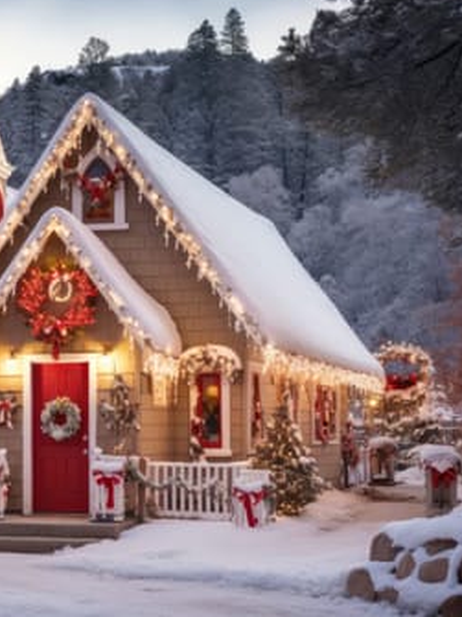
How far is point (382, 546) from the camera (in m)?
10.97
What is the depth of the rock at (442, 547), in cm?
1018.4
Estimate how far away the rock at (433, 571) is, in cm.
996.5
